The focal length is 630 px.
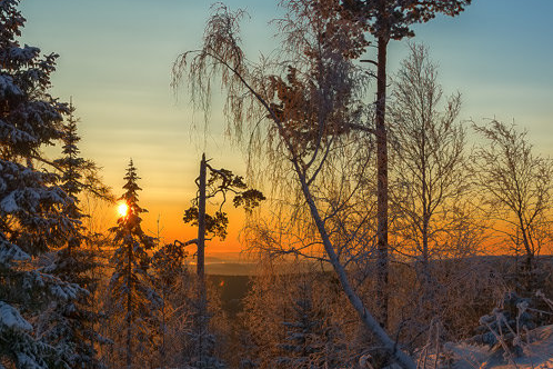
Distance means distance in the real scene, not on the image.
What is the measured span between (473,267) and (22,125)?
892cm

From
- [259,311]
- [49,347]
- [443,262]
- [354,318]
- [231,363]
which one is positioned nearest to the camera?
[49,347]

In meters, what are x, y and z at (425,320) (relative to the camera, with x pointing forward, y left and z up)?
(11.99, -2.67, -2.53)

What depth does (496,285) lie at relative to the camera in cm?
1323

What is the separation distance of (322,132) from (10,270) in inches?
238

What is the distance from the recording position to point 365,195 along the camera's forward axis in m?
12.7

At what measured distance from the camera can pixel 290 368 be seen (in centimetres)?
2074

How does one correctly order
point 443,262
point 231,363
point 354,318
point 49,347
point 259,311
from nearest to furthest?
point 49,347, point 443,262, point 354,318, point 259,311, point 231,363

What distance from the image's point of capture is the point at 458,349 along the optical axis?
40.2 ft

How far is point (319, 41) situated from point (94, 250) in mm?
10272

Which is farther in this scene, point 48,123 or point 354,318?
point 354,318

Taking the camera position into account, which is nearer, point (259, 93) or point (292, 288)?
point (259, 93)

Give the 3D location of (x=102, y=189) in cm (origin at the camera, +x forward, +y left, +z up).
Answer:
(1814, 513, -15)

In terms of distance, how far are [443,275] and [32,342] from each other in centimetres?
784

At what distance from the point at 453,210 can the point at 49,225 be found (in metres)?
8.19

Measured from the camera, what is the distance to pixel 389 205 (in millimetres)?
13132

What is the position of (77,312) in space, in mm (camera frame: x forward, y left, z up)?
(17139, 5667, -3645)

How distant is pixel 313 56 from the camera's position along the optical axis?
39.0 ft

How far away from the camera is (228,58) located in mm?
12050

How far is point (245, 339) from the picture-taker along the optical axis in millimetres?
34432

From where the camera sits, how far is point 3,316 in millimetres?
9522

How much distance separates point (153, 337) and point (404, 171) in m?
13.0

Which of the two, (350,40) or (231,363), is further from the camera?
(231,363)
